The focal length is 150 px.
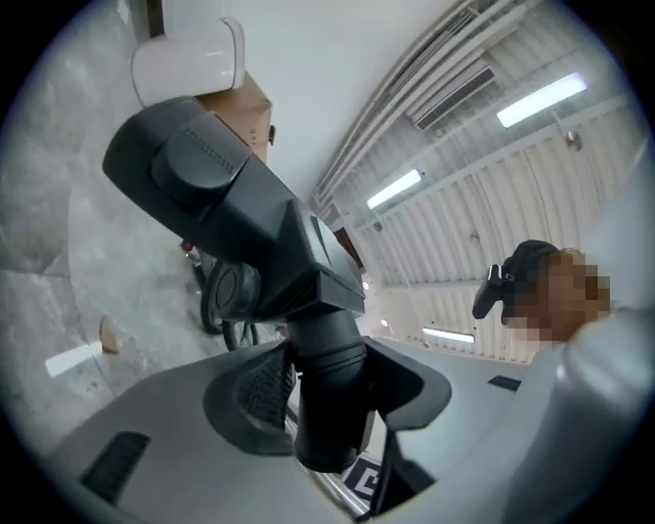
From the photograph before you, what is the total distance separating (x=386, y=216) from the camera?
9.615 ft

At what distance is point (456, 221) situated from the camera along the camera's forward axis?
1902 mm

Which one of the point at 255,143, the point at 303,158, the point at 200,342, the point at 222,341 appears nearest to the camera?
the point at 200,342

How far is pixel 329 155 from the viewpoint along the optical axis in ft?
9.060

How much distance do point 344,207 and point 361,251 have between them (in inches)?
50.99

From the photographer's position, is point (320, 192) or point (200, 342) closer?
point (200, 342)

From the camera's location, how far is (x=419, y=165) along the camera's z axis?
198.4 centimetres

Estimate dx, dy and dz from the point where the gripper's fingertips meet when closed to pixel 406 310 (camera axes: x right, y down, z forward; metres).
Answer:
(2.169, 1.234, 3.680)

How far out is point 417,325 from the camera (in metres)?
3.656

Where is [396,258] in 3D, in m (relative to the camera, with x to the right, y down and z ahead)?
(1.507, -0.101, 3.129)

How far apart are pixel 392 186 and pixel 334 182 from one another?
1.560 metres

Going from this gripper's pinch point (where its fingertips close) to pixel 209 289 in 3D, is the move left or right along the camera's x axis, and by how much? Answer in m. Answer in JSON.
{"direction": "left", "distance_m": 0.312}

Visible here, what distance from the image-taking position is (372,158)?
103.11 inches

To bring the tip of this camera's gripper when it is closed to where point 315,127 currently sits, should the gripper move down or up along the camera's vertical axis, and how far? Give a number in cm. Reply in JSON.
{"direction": "up", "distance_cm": 208.6}

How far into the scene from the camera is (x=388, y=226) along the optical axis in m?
3.131

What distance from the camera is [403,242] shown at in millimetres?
2982

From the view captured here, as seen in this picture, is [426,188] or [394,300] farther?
[394,300]

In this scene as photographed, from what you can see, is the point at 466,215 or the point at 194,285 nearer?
the point at 194,285

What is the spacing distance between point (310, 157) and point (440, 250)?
2929 millimetres

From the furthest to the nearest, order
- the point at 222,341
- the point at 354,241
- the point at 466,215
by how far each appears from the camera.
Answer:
1. the point at 354,241
2. the point at 466,215
3. the point at 222,341

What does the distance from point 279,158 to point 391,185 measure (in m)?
1.879

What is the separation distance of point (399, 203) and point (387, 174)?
1.936ft

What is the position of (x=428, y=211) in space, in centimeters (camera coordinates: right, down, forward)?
(171.9, -87.4, 224.6)

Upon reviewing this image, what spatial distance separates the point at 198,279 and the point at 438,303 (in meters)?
3.802

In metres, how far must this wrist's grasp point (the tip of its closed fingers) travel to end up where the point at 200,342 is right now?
0.452

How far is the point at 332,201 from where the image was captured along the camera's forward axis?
3780mm

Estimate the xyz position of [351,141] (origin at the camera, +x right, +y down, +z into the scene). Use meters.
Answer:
(0.471, -2.267, 2.414)
